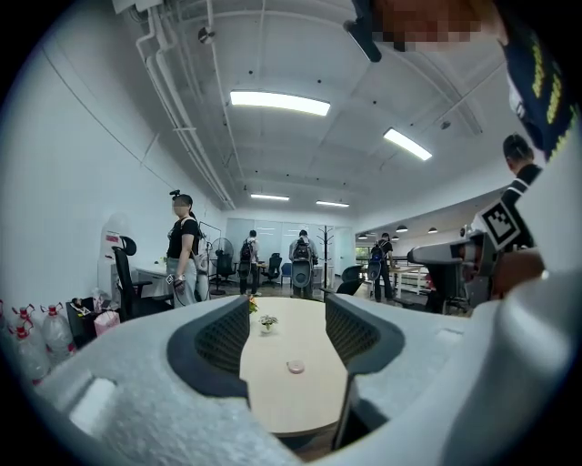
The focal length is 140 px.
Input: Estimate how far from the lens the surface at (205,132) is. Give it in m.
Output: 2.307 m
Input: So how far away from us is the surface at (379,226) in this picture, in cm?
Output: 434.7 cm
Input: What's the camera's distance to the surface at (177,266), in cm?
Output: 105.9 cm
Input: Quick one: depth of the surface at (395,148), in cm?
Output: 270.9 cm
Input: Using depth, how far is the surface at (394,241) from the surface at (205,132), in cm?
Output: 636.7 cm
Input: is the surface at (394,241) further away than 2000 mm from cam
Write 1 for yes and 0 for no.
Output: 1
